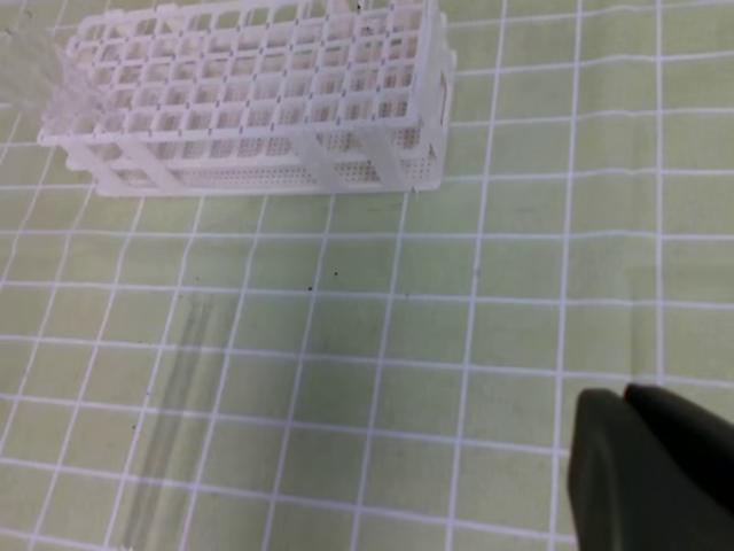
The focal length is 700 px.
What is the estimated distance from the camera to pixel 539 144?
0.413m

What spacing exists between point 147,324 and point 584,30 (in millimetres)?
329

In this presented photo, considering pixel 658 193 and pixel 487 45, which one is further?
pixel 487 45

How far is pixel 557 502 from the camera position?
334mm

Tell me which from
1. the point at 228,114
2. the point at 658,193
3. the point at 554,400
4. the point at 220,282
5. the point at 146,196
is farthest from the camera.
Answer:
the point at 146,196

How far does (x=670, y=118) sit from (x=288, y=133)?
0.214 metres

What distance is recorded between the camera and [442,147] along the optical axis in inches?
16.44

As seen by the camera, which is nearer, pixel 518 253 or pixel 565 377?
pixel 565 377

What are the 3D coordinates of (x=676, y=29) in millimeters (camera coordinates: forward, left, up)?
(417, -191, 157)

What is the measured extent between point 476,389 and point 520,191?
0.395ft

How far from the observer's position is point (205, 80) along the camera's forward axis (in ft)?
1.387

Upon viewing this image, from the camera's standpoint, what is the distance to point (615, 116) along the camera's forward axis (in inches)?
15.94

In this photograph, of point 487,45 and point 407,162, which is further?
point 487,45

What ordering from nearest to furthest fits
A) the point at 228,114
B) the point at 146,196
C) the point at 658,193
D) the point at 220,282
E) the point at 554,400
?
the point at 554,400, the point at 658,193, the point at 228,114, the point at 220,282, the point at 146,196

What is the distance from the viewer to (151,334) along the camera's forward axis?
43.9 centimetres

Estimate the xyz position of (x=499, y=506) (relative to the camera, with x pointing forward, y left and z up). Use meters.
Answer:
(0.340, -0.070, -0.103)

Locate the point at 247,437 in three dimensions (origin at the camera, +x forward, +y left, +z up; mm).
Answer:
(393, 60, -81)

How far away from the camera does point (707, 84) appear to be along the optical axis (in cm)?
39.7

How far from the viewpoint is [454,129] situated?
17.12 inches

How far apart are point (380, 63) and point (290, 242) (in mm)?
120

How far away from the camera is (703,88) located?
0.396 metres

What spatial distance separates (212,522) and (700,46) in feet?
1.266

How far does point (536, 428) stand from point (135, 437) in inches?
9.03
